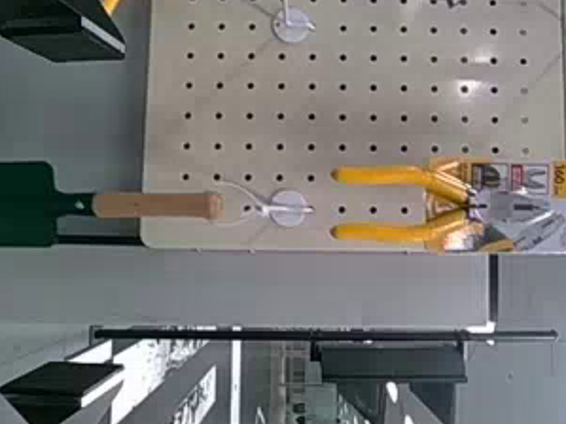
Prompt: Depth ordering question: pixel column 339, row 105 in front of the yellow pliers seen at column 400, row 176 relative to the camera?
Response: nope

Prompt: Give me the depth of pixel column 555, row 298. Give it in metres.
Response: about 1.762 m

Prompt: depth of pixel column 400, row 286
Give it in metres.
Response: about 0.394 m

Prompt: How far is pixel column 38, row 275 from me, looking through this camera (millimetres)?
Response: about 429 mm

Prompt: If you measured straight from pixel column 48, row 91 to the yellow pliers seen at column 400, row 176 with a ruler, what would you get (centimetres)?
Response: about 37.4 cm

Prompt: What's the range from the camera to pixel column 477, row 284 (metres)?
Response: about 0.389 m

